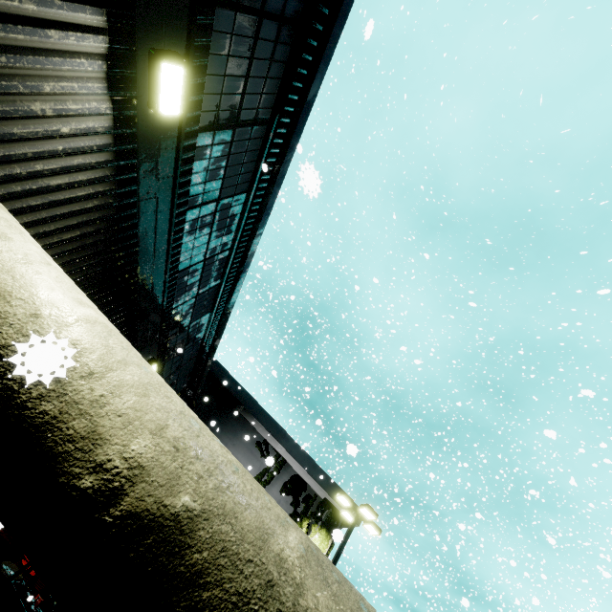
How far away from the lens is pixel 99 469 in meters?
1.55

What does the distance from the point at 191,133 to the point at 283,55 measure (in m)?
1.64

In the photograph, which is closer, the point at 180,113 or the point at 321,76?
the point at 180,113

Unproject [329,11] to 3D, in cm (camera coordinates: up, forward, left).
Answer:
(361, 376, -29)

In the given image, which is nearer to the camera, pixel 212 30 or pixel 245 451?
pixel 212 30

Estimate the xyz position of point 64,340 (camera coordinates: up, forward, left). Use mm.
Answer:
(-118, 1036, 818)

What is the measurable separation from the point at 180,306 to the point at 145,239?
276 centimetres

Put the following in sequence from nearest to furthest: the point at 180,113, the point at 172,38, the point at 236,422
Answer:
the point at 172,38, the point at 180,113, the point at 236,422

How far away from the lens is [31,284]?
1.97 metres

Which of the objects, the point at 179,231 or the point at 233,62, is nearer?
the point at 233,62

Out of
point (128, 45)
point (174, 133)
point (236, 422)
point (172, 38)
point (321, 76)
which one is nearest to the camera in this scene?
point (128, 45)

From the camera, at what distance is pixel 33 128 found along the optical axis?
2.37 meters

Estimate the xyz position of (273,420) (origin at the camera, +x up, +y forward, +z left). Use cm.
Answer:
(-635, 1702, 183)

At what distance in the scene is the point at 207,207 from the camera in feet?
16.3

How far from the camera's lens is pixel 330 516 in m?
15.7

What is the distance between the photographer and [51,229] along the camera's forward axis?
3.06 m

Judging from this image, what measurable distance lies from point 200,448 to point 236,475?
11.4 inches

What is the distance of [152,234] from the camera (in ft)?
13.8

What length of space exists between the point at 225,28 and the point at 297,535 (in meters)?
4.46

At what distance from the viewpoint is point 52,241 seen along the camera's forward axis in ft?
10.3

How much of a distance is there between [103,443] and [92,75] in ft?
8.96

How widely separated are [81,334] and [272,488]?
16858 millimetres

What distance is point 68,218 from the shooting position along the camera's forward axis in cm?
311
